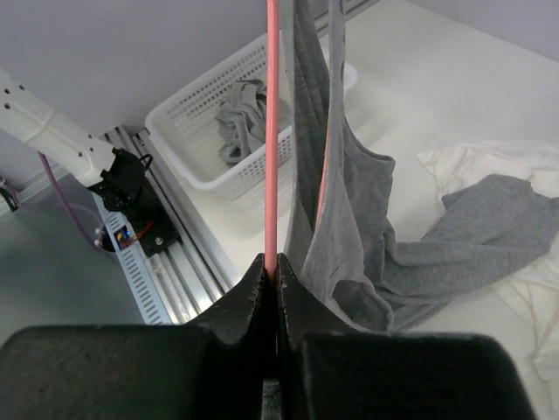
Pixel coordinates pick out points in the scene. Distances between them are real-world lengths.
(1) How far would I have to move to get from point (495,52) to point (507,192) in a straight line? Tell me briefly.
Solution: As the crow flies, point (495,52) to point (507,192) is 37.8 cm.
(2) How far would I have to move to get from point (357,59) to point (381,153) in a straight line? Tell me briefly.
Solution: As the crow flies, point (357,59) to point (381,153) is 28.0 cm.
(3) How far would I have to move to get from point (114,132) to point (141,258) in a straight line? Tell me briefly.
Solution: As the crow flies, point (114,132) to point (141,258) is 38.0 cm.
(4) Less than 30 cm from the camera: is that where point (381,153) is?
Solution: nope
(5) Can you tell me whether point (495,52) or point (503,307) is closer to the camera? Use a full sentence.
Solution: When point (495,52) and point (503,307) are compared by distance to the camera, the closer is point (503,307).
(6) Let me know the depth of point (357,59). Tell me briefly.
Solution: The camera's distance to point (357,59) comes out to 76.6 cm.
